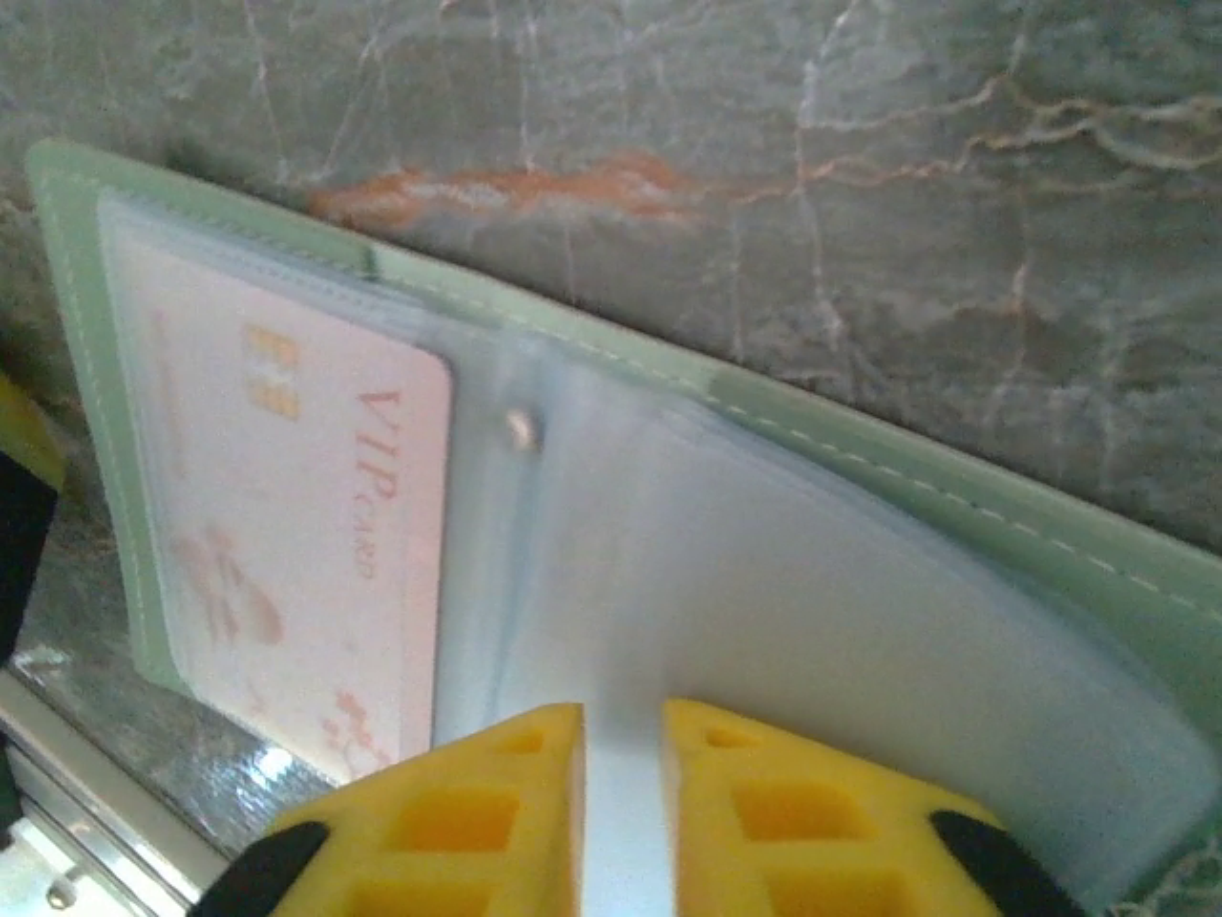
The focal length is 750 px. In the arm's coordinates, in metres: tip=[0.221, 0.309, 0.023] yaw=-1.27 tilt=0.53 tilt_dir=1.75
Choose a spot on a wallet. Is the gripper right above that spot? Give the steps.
Wallet: at (426, 505)
Spot straight below the gripper: (635, 716)
Offset right in the picture: about -0.031 m
Offset up in the picture: about 0.023 m
Picture right, in the arm's axes = (cos(yaw), sin(yaw)) = (cos(-1.27), sin(-1.27)) = (0.296, -0.955)
Picture up, in the arm's axes = (-sin(yaw), cos(yaw)) = (0.955, 0.296)
Move = offset right * picture right + offset up * picture up = -0.031 * (0.296, -0.955) + 0.023 * (0.955, 0.296) = (0.013, 0.036) m
New position = tip + move = (0.221, 0.309) + (0.013, 0.036) = (0.234, 0.345) m
Length of the move = sqrt(0.013^2 + 0.036^2) = 0.038 m
Lined up (within 0.02 m)? 0.038 >= 0.02, so no
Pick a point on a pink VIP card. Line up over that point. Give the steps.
Pink VIP card: at (294, 425)
Spot straight below the gripper: (635, 716)
Offset right in the picture: about -0.052 m
Offset up in the picture: about 0.031 m
Picture right, in the arm's axes = (cos(yaw), sin(yaw)) = (cos(-1.27), sin(-1.27)) = (0.296, -0.955)
Picture up, in the arm's axes = (-sin(yaw), cos(yaw)) = (0.955, 0.296)
Move = offset right * picture right + offset up * picture up = -0.052 * (0.296, -0.955) + 0.031 * (0.955, 0.296) = (0.014, 0.059) m
New position = tip + move = (0.221, 0.309) + (0.014, 0.059) = (0.235, 0.368) m
Length of the move = sqrt(0.014^2 + 0.059^2) = 0.061 m
Lined up already (within 0.02 m)? 0.061 >= 0.02, so no
